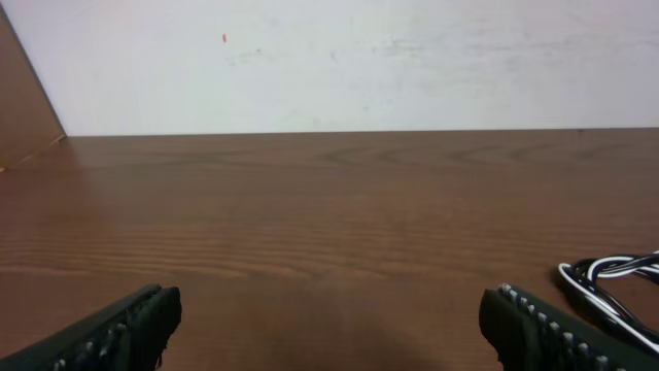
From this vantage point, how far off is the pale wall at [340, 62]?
about 54 cm
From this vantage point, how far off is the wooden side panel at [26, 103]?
about 56 cm
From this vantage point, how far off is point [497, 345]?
about 10 cm
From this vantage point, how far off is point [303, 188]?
about 45 cm
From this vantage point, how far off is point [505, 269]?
about 32 cm
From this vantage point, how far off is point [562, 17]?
about 50 cm
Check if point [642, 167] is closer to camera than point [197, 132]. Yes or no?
yes
